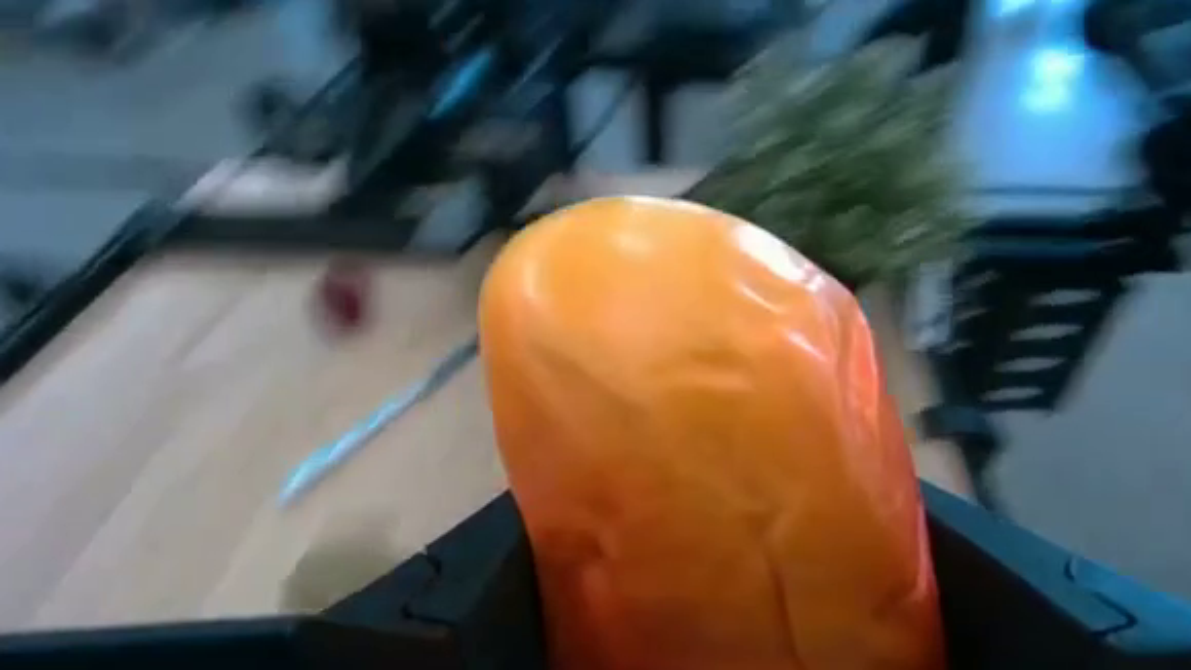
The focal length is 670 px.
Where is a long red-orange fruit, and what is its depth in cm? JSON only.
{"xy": [701, 430], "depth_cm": 7.3}
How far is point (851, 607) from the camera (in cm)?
7.3
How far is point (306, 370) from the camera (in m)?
0.519
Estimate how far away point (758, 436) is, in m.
0.074
